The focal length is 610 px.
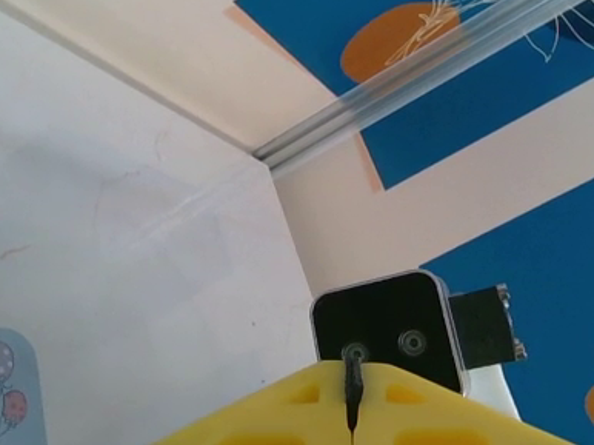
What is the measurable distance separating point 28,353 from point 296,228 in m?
0.570

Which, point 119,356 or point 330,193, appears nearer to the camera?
point 119,356

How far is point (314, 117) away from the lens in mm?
838

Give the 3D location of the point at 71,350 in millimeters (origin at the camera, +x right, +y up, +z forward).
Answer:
(-139, -79, 395)

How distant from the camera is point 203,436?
0.072 m

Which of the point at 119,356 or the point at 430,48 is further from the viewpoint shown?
the point at 430,48

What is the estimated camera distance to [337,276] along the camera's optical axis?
0.803 metres

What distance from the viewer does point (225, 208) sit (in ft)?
2.191

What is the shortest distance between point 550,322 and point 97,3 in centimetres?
57.3

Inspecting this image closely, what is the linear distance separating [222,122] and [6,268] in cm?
43.7

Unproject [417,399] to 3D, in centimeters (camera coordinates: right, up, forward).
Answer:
(1.6, -2.3, 7.9)

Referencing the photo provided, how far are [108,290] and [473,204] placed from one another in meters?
0.460

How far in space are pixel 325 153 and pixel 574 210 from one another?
34.3 centimetres

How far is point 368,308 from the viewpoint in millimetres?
189

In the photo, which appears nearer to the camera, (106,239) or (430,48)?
(106,239)

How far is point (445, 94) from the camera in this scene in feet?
2.587

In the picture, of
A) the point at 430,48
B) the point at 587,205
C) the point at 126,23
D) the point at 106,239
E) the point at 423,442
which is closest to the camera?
the point at 423,442

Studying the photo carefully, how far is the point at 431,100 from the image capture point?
79.6 cm

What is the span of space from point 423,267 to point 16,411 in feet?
1.850

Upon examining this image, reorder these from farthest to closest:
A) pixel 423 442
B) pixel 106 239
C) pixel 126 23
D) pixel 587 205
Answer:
pixel 587 205
pixel 126 23
pixel 106 239
pixel 423 442

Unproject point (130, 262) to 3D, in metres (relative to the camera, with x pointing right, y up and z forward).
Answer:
(-0.129, -0.030, 0.485)

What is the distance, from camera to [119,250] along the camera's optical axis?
0.481 meters

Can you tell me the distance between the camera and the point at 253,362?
0.572 meters
